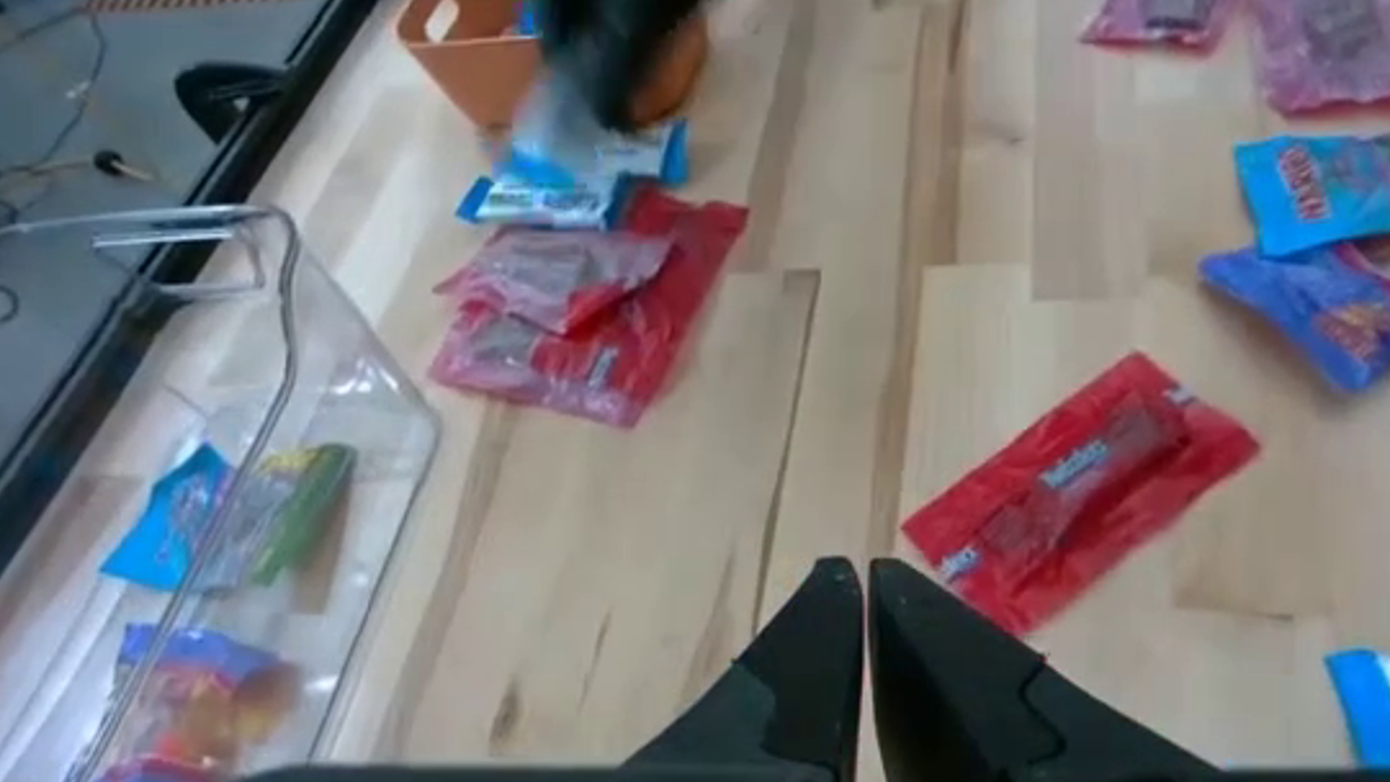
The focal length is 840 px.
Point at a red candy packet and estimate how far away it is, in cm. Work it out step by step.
Position in the image: (1108, 466)
Endpoints: (1032, 425), (1128, 549)
Apparent span = sqrt((1128 - 1032)^2 + (549 - 425)^2) = 157 px
True span: about 5.3 cm
Distance from the camera = focal length * true span / apparent span = 840 * 5.3 / 157 = 28.4 cm
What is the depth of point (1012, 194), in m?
0.357
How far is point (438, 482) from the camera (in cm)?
34.7
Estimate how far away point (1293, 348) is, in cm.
29.1
